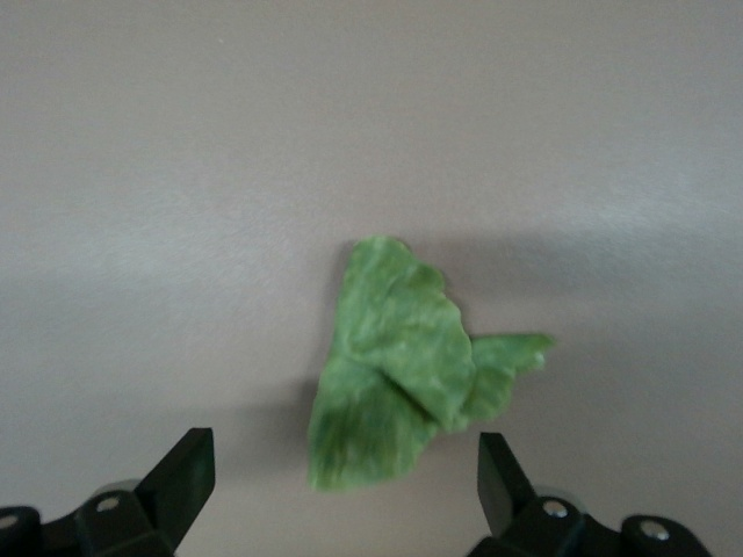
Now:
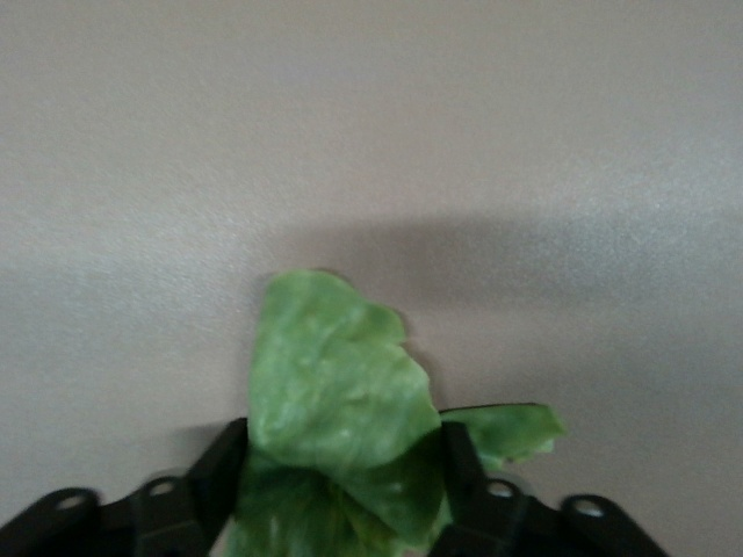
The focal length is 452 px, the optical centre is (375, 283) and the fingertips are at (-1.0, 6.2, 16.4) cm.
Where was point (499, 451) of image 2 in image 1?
[510, 364]
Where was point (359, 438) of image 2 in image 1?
[411, 350]
